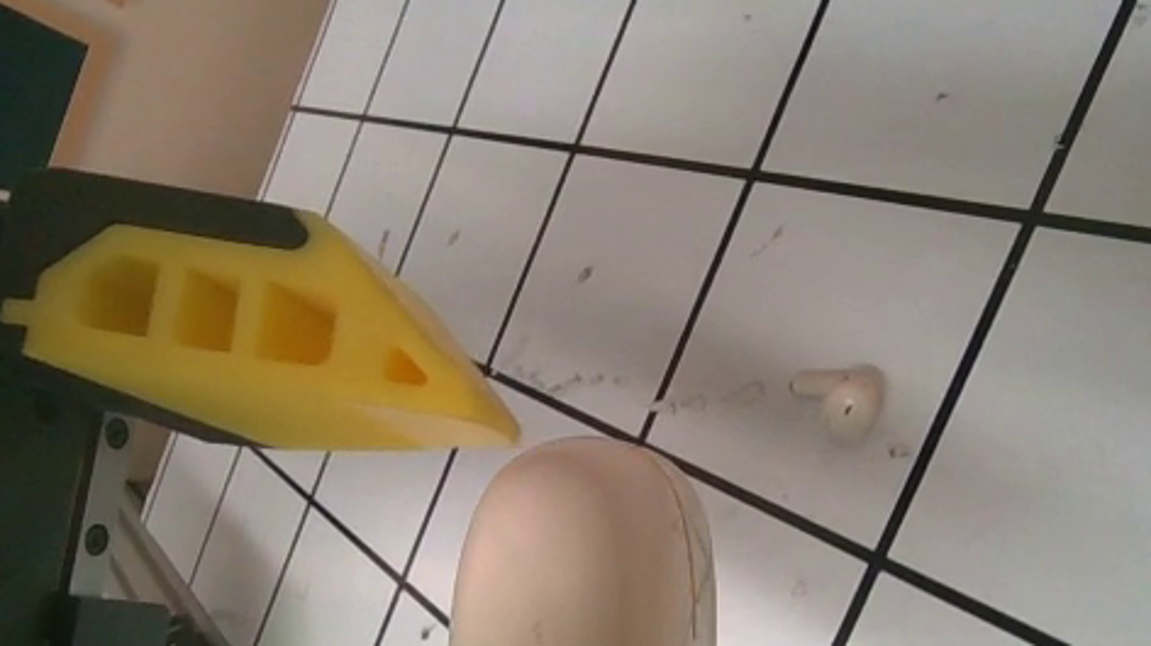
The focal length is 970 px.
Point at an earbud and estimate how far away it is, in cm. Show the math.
Pixel: (847, 391)
Opposite edges: (837, 371), (837, 437)
Size in the image = 437 − 371 = 66 px
Actual size ≈ 1.9 cm
Depth = focal length × actual size ÷ size in the image = 970 × 1.9 ÷ 66 = 27.9 cm
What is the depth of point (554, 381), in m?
0.380
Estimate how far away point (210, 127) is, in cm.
67.3
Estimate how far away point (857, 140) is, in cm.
30.0
